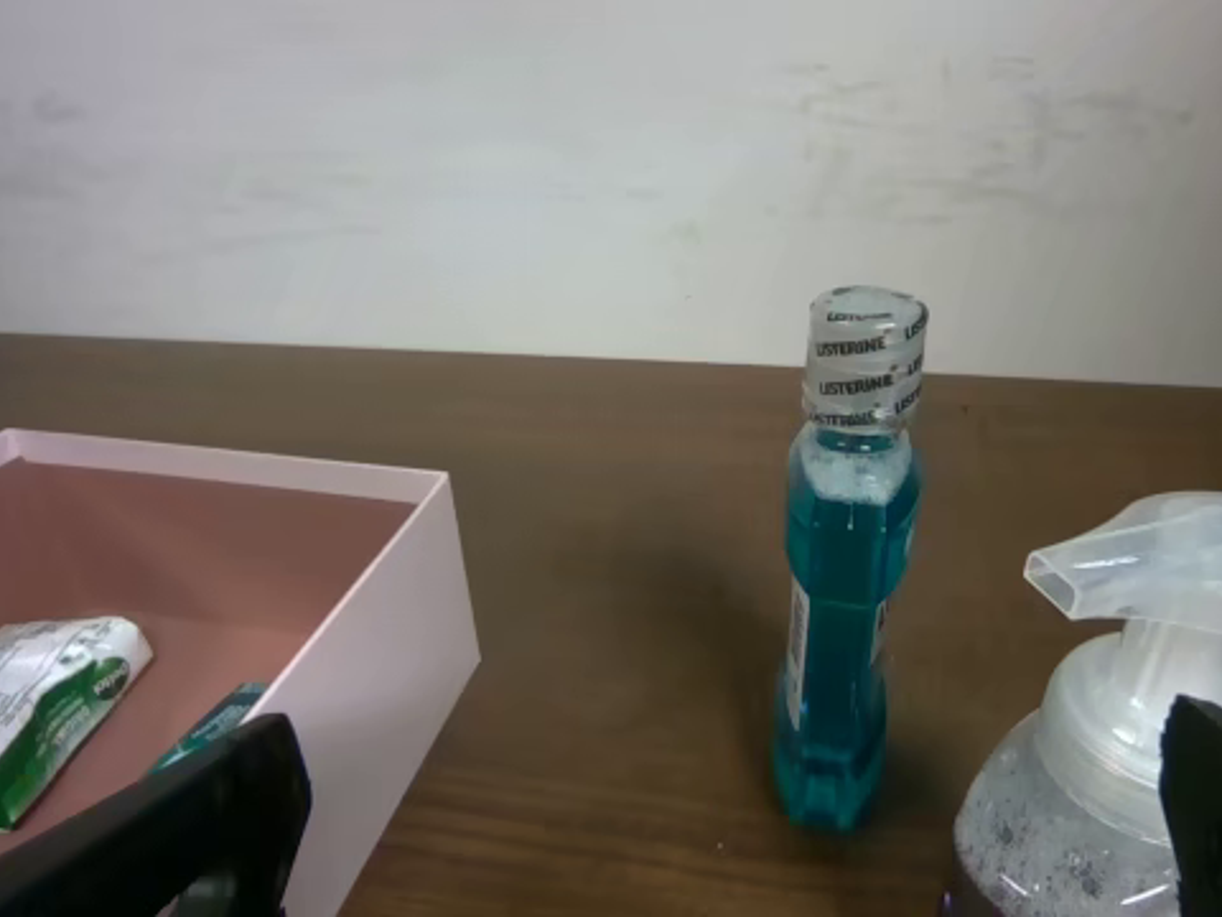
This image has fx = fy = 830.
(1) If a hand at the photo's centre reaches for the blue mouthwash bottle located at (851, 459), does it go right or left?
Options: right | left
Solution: right
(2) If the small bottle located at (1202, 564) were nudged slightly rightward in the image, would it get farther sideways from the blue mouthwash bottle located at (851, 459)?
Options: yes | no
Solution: yes
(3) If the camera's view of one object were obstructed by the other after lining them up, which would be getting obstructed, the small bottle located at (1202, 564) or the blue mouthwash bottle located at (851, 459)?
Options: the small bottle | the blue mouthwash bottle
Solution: the blue mouthwash bottle
